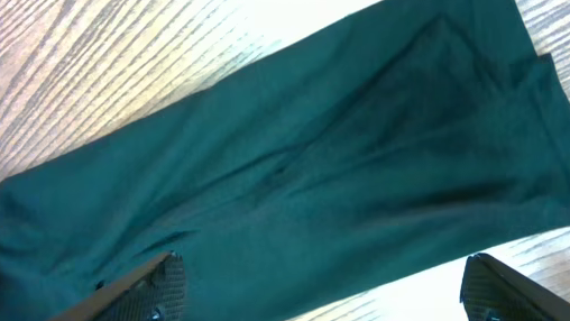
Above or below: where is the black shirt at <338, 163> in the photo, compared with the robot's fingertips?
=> above
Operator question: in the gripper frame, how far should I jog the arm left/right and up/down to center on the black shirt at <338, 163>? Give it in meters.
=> right: 0.010m, down: 0.061m
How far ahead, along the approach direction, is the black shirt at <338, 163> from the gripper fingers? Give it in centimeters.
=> 17.3cm
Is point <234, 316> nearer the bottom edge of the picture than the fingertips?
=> yes
